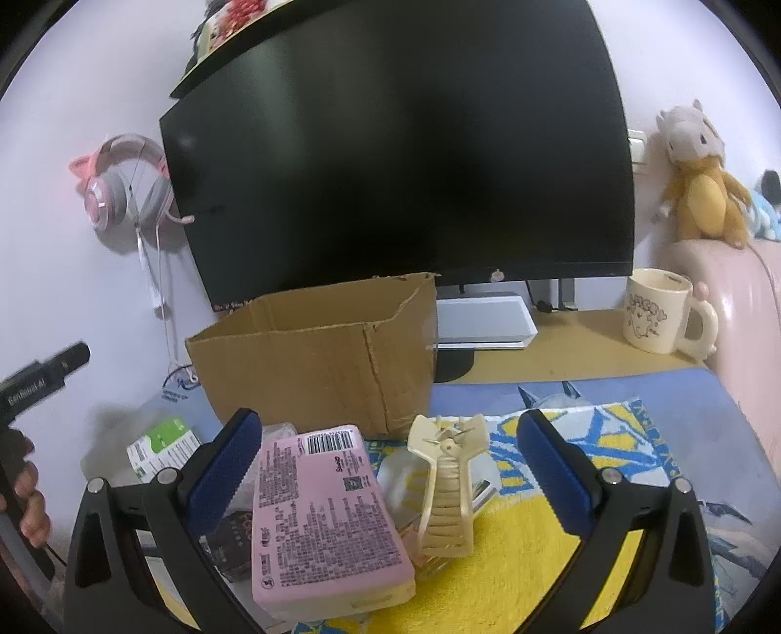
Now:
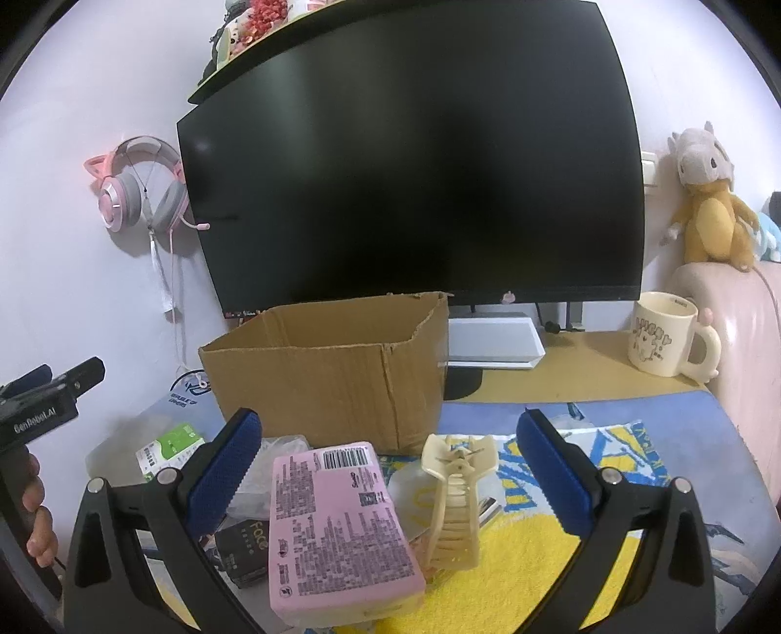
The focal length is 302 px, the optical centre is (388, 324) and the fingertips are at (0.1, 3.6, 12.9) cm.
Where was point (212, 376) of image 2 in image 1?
[198, 366]
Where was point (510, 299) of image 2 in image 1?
[499, 277]
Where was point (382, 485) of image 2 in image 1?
[368, 469]
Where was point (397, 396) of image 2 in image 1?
[382, 377]
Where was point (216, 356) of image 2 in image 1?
[201, 346]
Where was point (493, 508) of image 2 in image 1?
[487, 491]
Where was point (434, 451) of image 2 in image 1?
[421, 432]
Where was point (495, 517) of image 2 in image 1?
[490, 500]
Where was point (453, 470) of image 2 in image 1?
[443, 452]
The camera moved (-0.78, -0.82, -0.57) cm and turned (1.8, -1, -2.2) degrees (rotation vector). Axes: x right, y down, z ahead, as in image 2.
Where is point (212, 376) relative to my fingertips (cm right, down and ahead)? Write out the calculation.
Same point in image 1: (198, 366)
Lens distortion: too large to triangulate
Depth by eye ≈ 25.9 cm
Right of the camera ≈ -17.4 cm
Down from the camera ≈ 5.2 cm
From the fingertips = (right, down, depth) - fingertips = (-17.4, 5.2, 25.9) - (0.1, 3.6, 12.9) = (-17.5, 1.6, 13.0) cm
If I closed now, would that point be between the fingertips? no
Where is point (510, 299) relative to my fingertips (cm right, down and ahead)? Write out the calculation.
Same point in image 1: (499, 277)
Lens distortion: small
Corrected for the turn = (499, 277) rotated by (-1.8, 1, 2.2) degrees = (506, 291)
Parallax in y = 291 - 299 = -8 px, too small to triangulate
Depth by eye ≈ 31.1 cm
Right of the camera ≈ 13.3 cm
Down from the camera ≈ -2.8 cm
From the fingertips = (right, down, depth) - fingertips = (13.3, -2.8, 31.1) - (0.1, 3.6, 12.9) = (13.2, -6.4, 18.2) cm
If I closed now, would that point be between the fingertips? no
